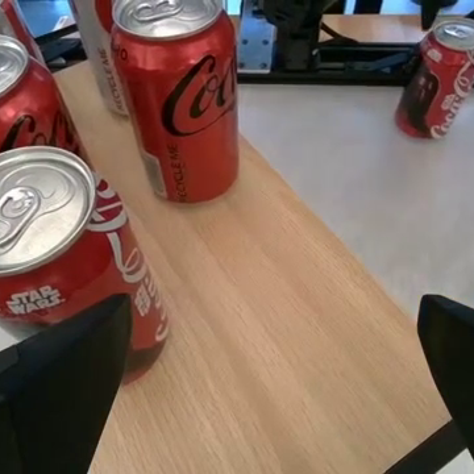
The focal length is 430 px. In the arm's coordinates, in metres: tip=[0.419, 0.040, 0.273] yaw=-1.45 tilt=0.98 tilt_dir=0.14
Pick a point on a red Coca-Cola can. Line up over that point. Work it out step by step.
Red Coca-Cola can: pixel (182, 99)
Going straight down, the gripper lands at: (251, 430)
Offset right in the image ≈ -0.031 m
Offset up in the image ≈ 0.134 m
Image right, in the arm's axes = (cos(yaw), sin(yaw)) = (cos(-1.45), sin(-1.45)) = (0.121, -0.993)
Image up, in the arm's axes = (-sin(yaw), cos(yaw)) = (0.993, 0.121)
Move = offset right × image right + offset up × image up = -0.031 × (0.121, -0.993) + 0.134 × (0.993, 0.121) = (0.129, 0.047) m
Goal = tip + move = (0.419, 0.040) + (0.129, 0.047) = (0.548, 0.087) m
Distance to move = √(0.129² + 0.047²) = 0.137 m
Lined up already (within 0.02 m)? 0.137 ≥ 0.02, so no
